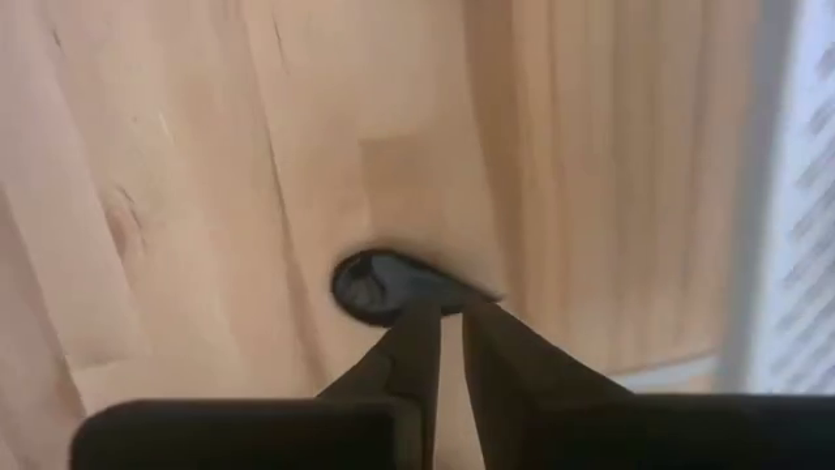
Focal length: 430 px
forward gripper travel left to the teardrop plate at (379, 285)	5 in.
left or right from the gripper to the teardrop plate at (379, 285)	Left.
